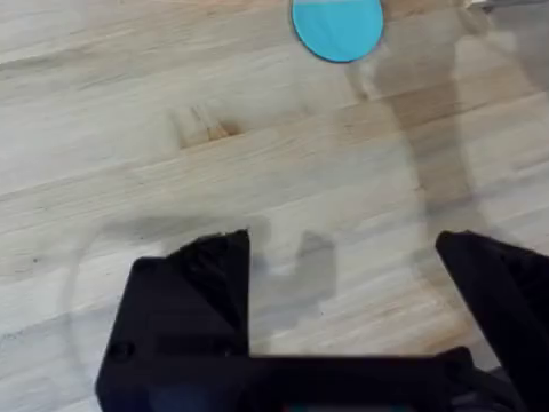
- which of the bare table at (58,149) and the point at (336,184) does the camera see from farther away
Answer in a sentence.
- The point at (336,184) is further away.
- distance the turquoise plate at (337,26) and the bare table at (58,149)
Report lengths in mm. Tell me briefly.
- Estimated: 355 millimeters.
- If I'm looking through this camera, how far away is the point at (271,275) in mm? Tell me briefly.
- Maybe 475 millimeters.
- What's the z-distance of the turquoise plate at (337,26) from the camera in mm? Tell me briefly.
- 515 millimeters from the camera.
